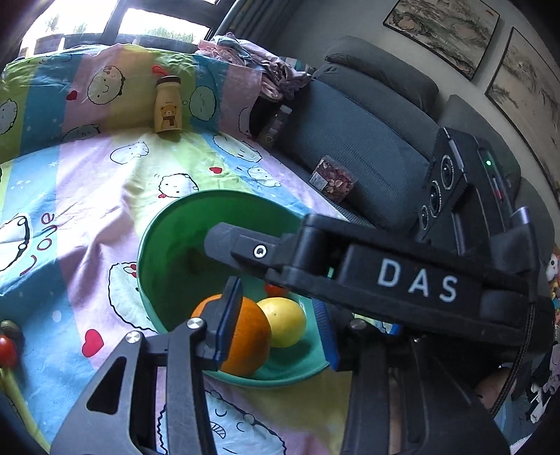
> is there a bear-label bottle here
Yep
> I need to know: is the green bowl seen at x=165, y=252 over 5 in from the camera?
Yep
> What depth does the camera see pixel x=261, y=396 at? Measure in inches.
I'd say 6.0 in.
